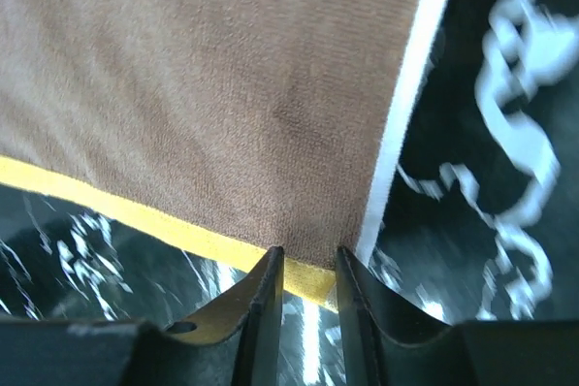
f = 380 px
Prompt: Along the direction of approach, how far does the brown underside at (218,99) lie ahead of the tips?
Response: 41 millimeters.

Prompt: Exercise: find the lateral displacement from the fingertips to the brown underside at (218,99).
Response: Left 34 millimeters.

